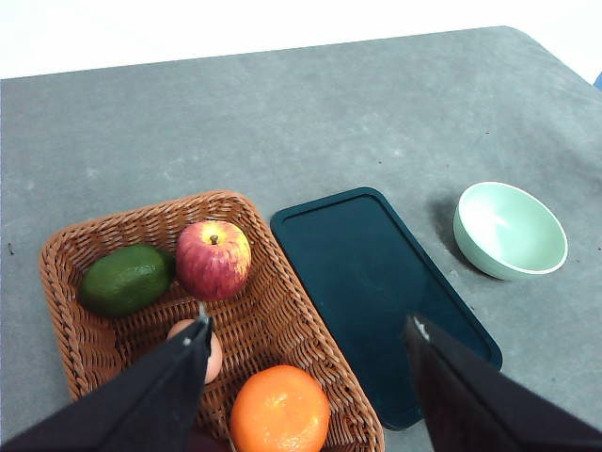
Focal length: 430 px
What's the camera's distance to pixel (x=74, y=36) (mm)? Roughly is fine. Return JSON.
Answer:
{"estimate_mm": 588}
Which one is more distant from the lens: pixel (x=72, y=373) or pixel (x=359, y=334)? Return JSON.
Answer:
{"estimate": "pixel (x=359, y=334)"}
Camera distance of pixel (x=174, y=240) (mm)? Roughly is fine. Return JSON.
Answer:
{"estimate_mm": 449}
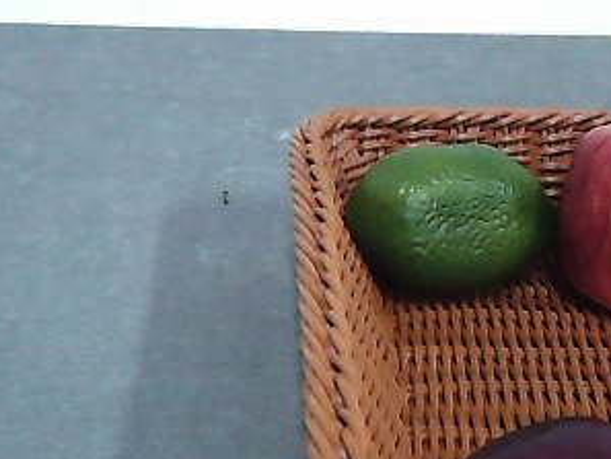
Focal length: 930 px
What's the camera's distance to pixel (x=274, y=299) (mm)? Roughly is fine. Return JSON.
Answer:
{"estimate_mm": 392}
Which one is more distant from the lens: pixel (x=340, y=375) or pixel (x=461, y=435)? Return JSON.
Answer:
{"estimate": "pixel (x=461, y=435)"}
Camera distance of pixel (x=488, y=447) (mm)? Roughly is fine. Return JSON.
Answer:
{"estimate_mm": 216}
